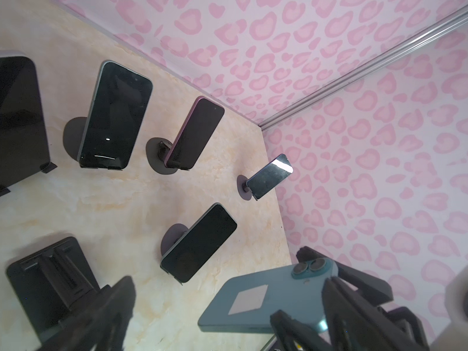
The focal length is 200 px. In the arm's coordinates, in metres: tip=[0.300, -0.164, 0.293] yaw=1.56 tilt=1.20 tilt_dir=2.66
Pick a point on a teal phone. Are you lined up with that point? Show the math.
Teal phone: at (285, 288)
Spot straight below the gripper: (77, 294)
Gap right in the picture ≈ 0.104 m
Gap up in the picture ≈ 0.002 m
Picture right, in the arm's axes = (cos(yaw), sin(yaw)) = (cos(1.56), sin(1.56)) = (0.011, 1.000)
Picture up, in the arm's axes = (-sin(yaw), cos(yaw)) = (-1.000, 0.011)
Move = gap right · picture right + gap up · picture up = 0.104 · (0.011, 1.000) + 0.002 · (-1.000, 0.011) = (-0.001, 0.104) m
Target = tip + move = (0.300, -0.164) + (-0.001, 0.104) = (0.299, -0.060) m
Length of the move = √((-0.001)² + 0.104²) = 0.104 m
Lined up (within 0.02 m)? 0.104 ≥ 0.02, so no
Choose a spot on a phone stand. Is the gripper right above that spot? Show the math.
Phone stand: at (158, 145)
Spot straight below the gripper: (77, 294)
Gap right in the picture ≈ 0.091 m
Gap up in the picture ≈ 0.274 m
Picture right, in the arm's axes = (cos(yaw), sin(yaw)) = (cos(1.56), sin(1.56)) = (0.011, 1.000)
Picture up, in the arm's axes = (-sin(yaw), cos(yaw)) = (-1.000, 0.011)
Move = gap right · picture right + gap up · picture up = 0.091 · (0.011, 1.000) + 0.274 · (-1.000, 0.011) = (-0.273, 0.094) m
Target = tip + move = (0.300, -0.164) + (-0.273, 0.094) = (0.027, -0.070) m
Length of the move = √((-0.273)² + 0.094²) = 0.289 m
Lined up (within 0.02 m)? 0.289 ≥ 0.02, so no
